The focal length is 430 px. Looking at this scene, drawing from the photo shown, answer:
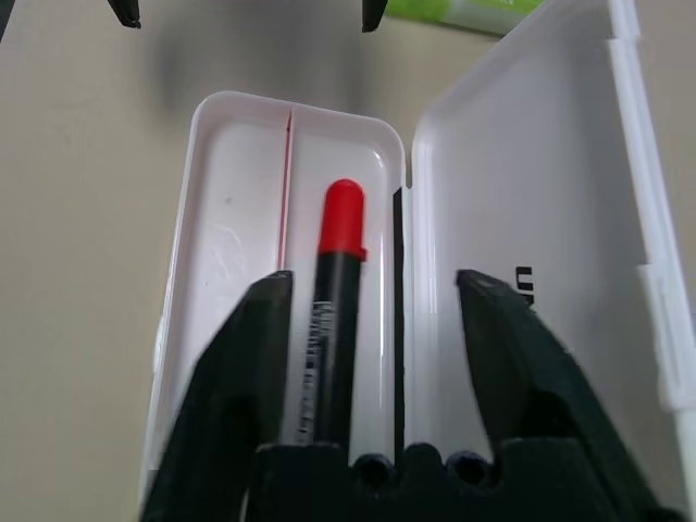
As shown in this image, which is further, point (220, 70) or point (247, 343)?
point (220, 70)

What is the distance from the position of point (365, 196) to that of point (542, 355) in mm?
111

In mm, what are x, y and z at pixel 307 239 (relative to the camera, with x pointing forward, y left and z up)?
(167, 13, 8)

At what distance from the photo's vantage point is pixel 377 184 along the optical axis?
0.595 feet

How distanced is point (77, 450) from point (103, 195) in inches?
3.46

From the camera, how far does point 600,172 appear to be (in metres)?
0.099

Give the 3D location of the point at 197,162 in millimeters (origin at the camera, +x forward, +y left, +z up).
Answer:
(165, 56, 38)

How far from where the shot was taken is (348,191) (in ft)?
0.549

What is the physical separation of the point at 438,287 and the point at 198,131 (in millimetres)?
109

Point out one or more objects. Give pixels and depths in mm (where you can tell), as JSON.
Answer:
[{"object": "lime-green highlighter", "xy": [461, 10]}, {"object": "white pencil case", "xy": [245, 250], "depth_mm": 161}, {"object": "black marker", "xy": [332, 327], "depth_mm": 146}]

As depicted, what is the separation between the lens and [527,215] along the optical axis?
0.387ft

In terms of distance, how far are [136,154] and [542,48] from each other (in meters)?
0.146

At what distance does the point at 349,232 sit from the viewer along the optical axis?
16.1cm

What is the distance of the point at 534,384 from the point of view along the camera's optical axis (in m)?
0.075

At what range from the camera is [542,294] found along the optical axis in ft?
0.356

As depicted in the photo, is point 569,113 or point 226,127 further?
point 226,127

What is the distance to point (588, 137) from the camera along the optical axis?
104 mm

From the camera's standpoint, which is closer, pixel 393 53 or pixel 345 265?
pixel 345 265
